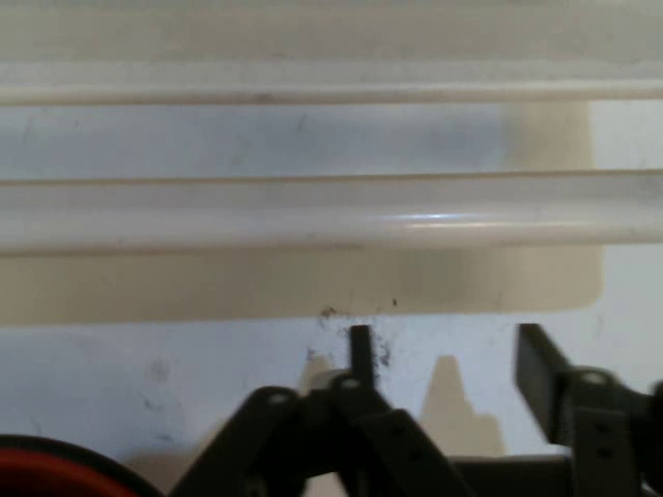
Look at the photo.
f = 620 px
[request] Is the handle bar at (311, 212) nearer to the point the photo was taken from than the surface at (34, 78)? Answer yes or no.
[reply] No
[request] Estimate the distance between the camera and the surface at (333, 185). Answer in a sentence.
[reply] The camera sees the surface at (333, 185) at a depth of 171 millimeters.
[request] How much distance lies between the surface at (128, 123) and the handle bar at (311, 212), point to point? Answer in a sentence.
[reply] The straight-line distance between the surface at (128, 123) and the handle bar at (311, 212) is 145 millimeters.
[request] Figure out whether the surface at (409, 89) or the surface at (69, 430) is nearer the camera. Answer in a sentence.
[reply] Looking at the surface at (69, 430) and the surface at (409, 89), the camera sits closer to the surface at (409, 89).
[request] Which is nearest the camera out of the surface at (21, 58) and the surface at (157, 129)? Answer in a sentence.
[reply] Of the surface at (21, 58) and the surface at (157, 129), the one in front from the camera's view is the surface at (21, 58).
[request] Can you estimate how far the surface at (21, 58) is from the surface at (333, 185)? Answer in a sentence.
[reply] The direct distance between the surface at (333, 185) and the surface at (21, 58) works out to 79 millimeters.
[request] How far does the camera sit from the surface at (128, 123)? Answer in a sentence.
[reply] In this image, the depth of the surface at (128, 123) is roughly 275 millimeters.
